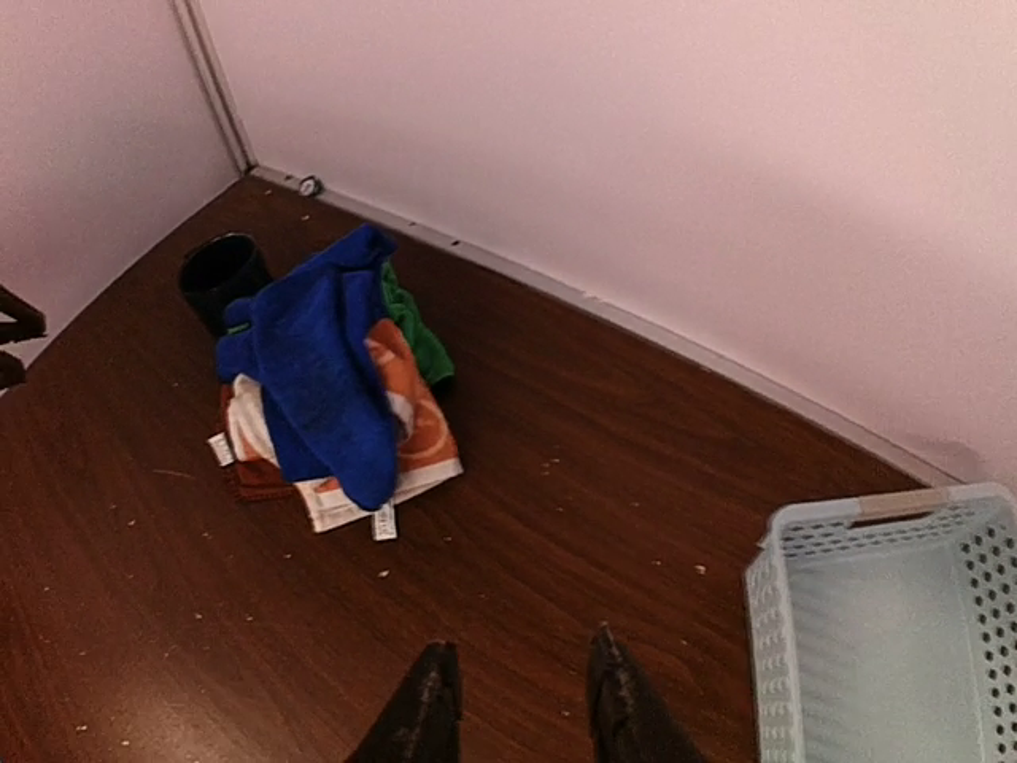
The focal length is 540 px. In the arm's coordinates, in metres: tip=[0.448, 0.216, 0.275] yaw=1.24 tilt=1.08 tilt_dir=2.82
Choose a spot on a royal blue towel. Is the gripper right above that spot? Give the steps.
Royal blue towel: pixel (297, 340)
Spot straight below the gripper: (539, 718)
Error right in the picture ≈ -0.151 m
Error up in the picture ≈ 0.215 m
Picture right, in the arm's axes = (cos(yaw), sin(yaw)) = (cos(1.24), sin(1.24)) = (0.325, 0.946)
Picture up, in the arm's axes = (-sin(yaw), cos(yaw)) = (-0.946, 0.325)
Move = error right * picture right + error up * picture up = -0.151 * (0.325, 0.946) + 0.215 * (-0.946, 0.325) = (-0.252, -0.073) m
Goal = tip + move = (0.448, 0.216) + (-0.252, -0.073) = (0.196, 0.143) m
Distance to move = sqrt((-0.252)^2 + (-0.073)^2) = 0.262 m
Lined up (within 0.02 m)? 0.262 >= 0.02, so no
